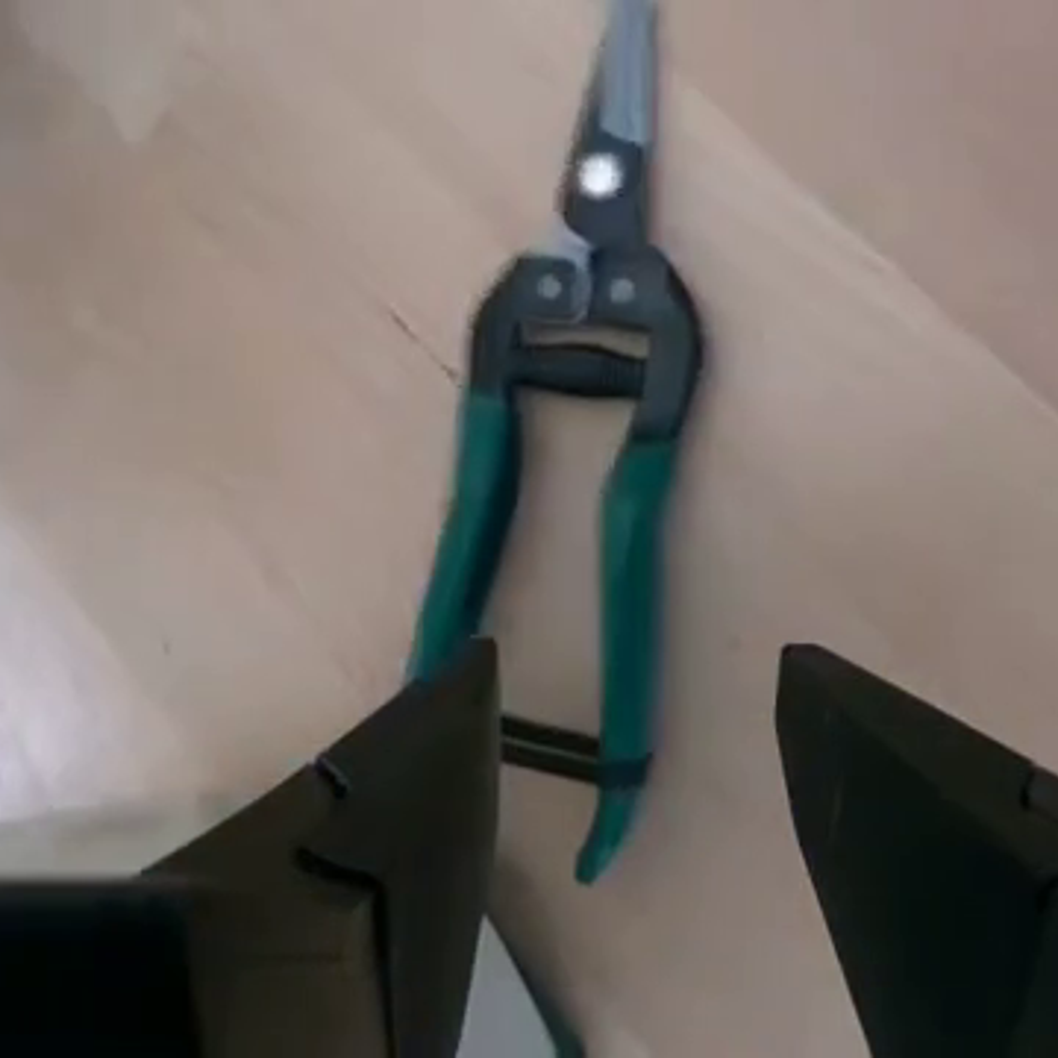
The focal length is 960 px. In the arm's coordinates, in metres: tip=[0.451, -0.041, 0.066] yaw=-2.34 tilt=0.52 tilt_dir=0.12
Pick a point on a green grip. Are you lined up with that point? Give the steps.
Green grip: pixel (639, 483)
Going straight down, the gripper lands at: (782, 607)
Error right in the image ≈ -0.024 m
Error up in the image ≈ 0.023 m
Image right, in the arm's axes = (cos(yaw), sin(yaw)) = (cos(-2.34), sin(-2.34)) = (-0.696, -0.718)
Image up, in the arm's axes = (-sin(yaw), cos(yaw)) = (0.718, -0.696)
Move = error right · image right + error up · image up = -0.024 · (-0.696, -0.718) + 0.023 · (0.718, -0.696) = (0.033, 0.001) m
New position = tip + move = (0.451, -0.041) + (0.033, 0.001) = (0.484, -0.040) m
Distance to move = √(0.033² + 0.001²) = 0.033 m
Lined up (within 0.02 m)? 0.033 ≥ 0.02, so no
